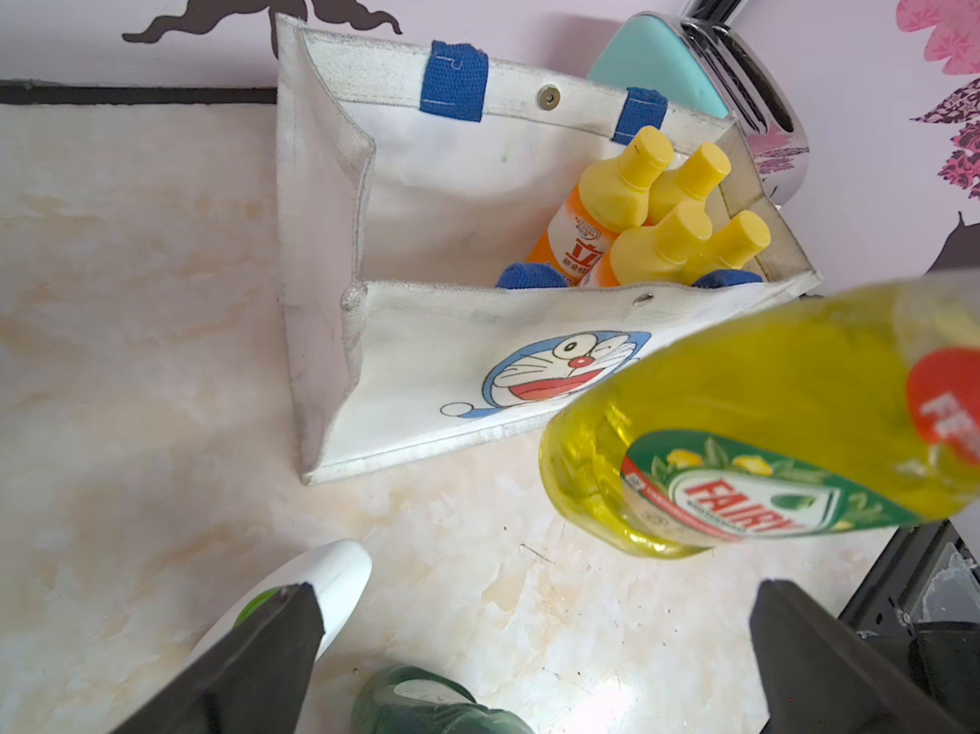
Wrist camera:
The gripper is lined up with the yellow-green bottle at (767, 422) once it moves 5.9 centimetres right and 1.8 centimetres up.
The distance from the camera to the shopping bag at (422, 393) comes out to 27.7 centimetres.
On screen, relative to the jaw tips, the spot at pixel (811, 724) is lower.
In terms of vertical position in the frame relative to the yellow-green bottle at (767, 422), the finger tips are further down.
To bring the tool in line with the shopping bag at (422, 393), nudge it left.
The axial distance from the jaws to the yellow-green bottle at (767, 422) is 3.6 centimetres.
